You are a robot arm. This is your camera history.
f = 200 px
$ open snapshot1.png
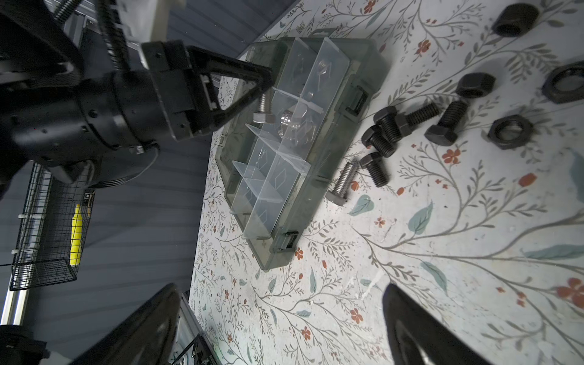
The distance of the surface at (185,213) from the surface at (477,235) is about 74.0 cm.
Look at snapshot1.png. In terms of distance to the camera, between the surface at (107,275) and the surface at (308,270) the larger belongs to the surface at (107,275).
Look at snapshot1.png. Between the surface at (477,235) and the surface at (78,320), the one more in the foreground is the surface at (477,235).
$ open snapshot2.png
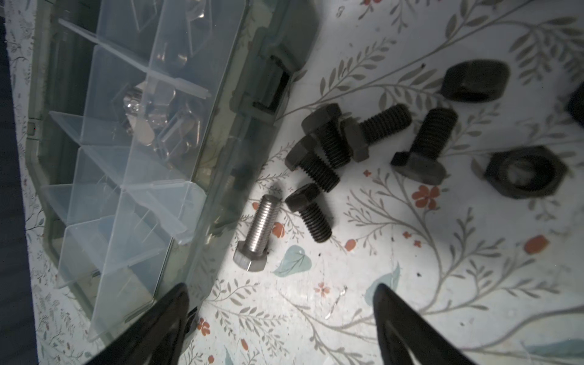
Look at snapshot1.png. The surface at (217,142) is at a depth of 63.3 cm.
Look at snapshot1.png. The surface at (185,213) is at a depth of 71.2 cm.
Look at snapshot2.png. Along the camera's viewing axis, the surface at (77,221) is 18.7 cm out.
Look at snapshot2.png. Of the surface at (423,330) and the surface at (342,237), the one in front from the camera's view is the surface at (423,330).
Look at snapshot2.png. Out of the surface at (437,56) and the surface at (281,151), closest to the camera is the surface at (437,56).
